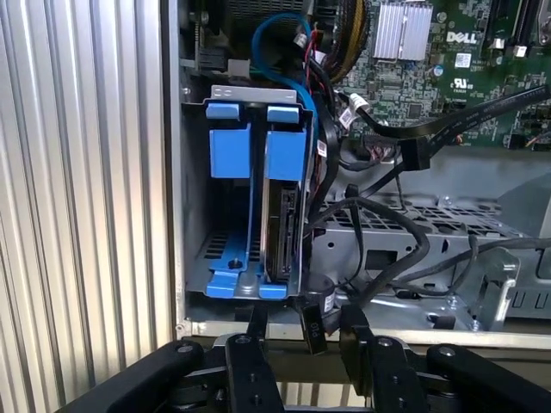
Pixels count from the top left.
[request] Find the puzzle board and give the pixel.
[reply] not in view
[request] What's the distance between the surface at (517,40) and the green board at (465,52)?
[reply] 1.5 inches
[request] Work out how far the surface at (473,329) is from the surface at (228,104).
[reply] 8.2 inches
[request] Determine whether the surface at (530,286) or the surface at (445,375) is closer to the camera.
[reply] the surface at (445,375)
